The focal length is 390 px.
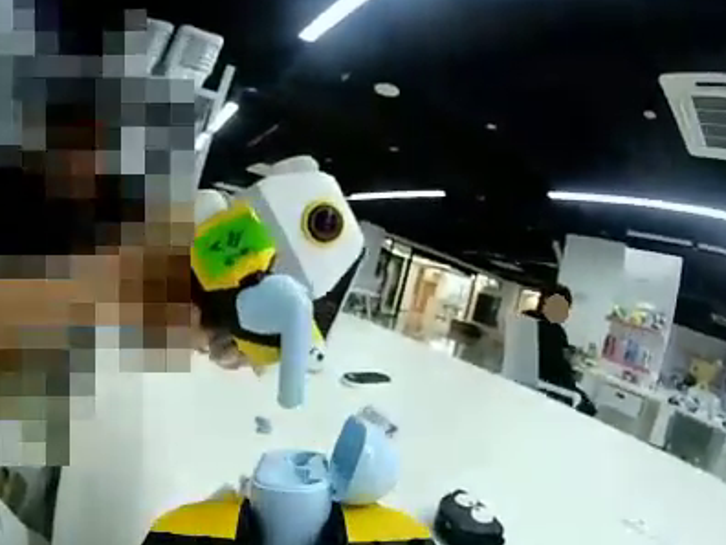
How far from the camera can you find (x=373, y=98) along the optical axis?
347.6 cm

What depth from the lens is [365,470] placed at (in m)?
0.089

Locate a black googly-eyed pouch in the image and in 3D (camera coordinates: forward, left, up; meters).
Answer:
(468, 522), at (0.265, -0.097, -0.201)

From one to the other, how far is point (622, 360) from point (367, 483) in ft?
13.561

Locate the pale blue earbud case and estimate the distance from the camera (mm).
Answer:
[294,512], 83 mm

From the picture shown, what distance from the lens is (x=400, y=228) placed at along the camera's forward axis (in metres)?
5.661

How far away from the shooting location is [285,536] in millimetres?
81

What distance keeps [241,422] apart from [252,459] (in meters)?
0.081

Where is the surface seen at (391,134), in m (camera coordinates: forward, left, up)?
(4.116, -0.352, 1.525)

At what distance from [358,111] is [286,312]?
4.069m

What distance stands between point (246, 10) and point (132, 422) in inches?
120.81

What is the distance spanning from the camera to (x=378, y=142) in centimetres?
438.3

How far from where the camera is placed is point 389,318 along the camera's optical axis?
18.085 feet

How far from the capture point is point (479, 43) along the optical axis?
2.283 meters

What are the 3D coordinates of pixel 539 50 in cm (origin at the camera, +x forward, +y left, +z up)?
(209.7, -124.0, 149.4)

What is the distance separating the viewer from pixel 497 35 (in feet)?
7.016

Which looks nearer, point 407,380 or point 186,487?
point 186,487

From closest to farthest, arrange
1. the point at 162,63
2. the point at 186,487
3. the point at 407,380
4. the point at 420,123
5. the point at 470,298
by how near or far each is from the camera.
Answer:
the point at 186,487 → the point at 407,380 → the point at 162,63 → the point at 420,123 → the point at 470,298

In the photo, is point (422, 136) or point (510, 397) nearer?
point (510, 397)
